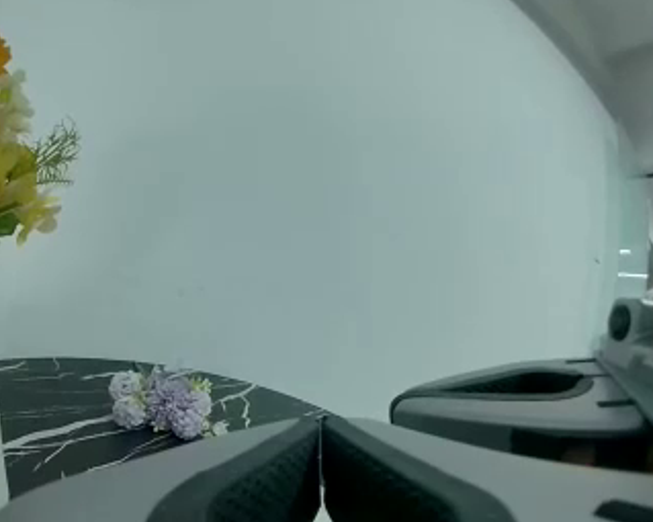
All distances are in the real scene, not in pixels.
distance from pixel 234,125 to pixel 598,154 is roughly 82.4 in
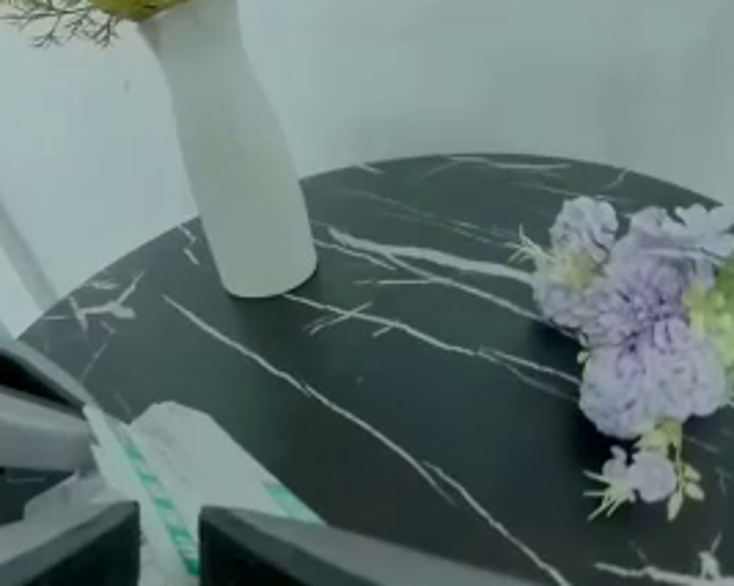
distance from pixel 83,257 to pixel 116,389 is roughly 17.1 in
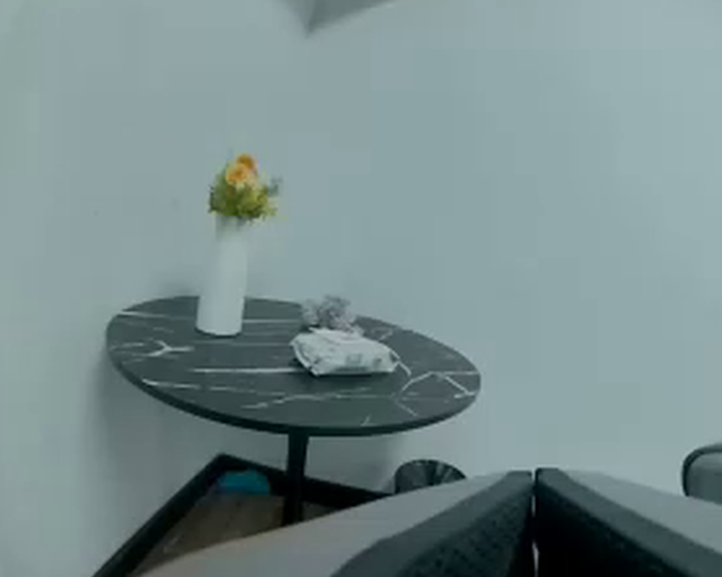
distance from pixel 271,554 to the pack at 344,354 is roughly 27.1 in
